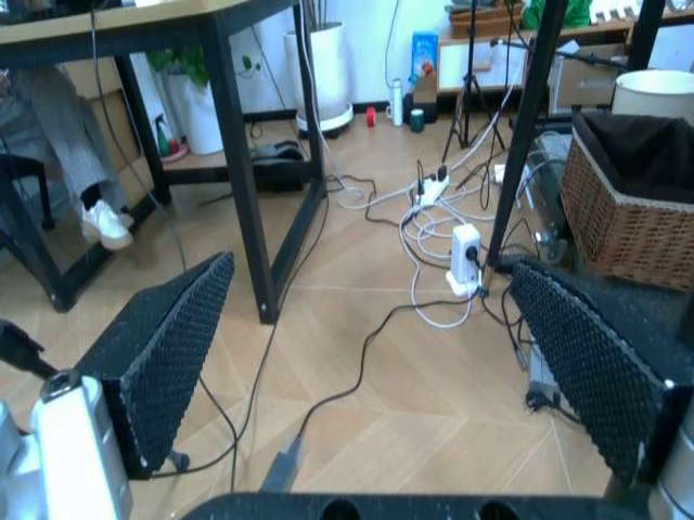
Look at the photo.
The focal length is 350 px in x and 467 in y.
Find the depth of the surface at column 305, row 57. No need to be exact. I'd say 1.4 meters.
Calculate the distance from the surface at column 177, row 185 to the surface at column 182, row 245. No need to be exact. They're about 0.6 meters apart.
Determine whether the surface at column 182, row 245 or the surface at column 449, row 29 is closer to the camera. I'd say the surface at column 182, row 245.
